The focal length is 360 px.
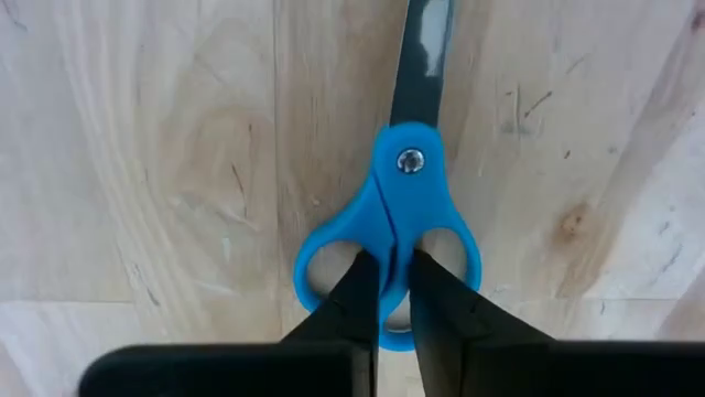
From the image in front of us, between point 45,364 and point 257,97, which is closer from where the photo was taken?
point 257,97

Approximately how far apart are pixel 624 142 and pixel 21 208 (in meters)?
0.168

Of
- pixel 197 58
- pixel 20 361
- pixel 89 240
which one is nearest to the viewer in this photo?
pixel 197 58

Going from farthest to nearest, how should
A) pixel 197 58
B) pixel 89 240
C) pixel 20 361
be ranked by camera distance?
pixel 20 361
pixel 89 240
pixel 197 58

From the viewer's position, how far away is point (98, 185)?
3.77 inches

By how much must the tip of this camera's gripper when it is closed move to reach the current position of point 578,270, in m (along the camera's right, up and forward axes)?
(0.066, -0.004, 0.011)

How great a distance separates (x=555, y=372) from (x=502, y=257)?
0.278 ft

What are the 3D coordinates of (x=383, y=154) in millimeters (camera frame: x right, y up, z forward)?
(7, 12, 91)

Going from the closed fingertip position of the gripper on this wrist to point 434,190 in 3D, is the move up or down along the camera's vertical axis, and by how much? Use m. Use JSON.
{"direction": "up", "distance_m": 0.022}

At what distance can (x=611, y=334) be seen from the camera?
13.8 centimetres

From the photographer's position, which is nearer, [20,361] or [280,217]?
[280,217]

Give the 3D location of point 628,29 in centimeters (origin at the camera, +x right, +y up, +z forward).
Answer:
(6.6, 4.2, 8.5)

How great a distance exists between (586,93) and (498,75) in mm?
25

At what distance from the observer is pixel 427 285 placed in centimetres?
8.2

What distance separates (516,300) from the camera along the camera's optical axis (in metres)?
0.126

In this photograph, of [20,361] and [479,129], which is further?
[20,361]

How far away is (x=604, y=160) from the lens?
101mm

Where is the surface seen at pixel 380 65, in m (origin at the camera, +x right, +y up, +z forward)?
(0.006, 0.033, 0.085)

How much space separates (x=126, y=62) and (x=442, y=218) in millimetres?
87

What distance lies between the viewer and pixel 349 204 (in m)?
0.099

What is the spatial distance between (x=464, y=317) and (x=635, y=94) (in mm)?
77

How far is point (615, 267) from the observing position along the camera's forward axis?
12.1cm

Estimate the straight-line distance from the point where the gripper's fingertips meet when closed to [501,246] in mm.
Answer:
37

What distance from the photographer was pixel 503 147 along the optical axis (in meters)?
0.097

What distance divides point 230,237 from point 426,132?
0.210 feet

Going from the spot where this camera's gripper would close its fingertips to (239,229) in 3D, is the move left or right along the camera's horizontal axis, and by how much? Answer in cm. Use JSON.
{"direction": "left", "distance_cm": 4.4}

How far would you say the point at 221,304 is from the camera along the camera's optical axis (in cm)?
11.9
